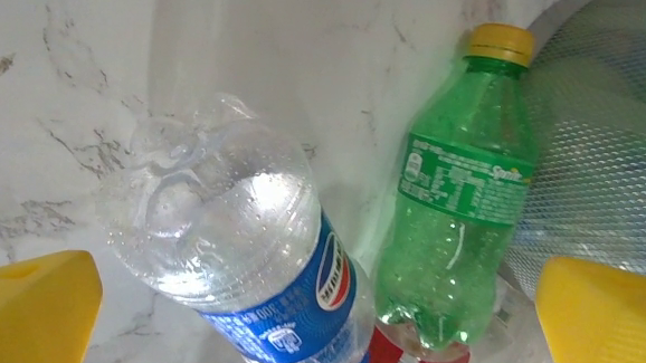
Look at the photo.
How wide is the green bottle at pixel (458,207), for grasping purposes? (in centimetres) The green bottle at pixel (458,207) measures 5.9 cm across.
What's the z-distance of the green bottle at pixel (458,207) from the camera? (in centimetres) From the lens, the green bottle at pixel (458,207) is about 20.1 cm away.
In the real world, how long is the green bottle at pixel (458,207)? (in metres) The real-world length of the green bottle at pixel (458,207) comes to approximately 0.161 m.
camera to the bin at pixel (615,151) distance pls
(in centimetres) From where the picture was taken, the bin at pixel (615,151) is about 21.2 cm away.
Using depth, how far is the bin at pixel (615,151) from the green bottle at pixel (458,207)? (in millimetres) The straight-line distance between the bin at pixel (615,151) and the green bottle at pixel (458,207) is 85 mm.
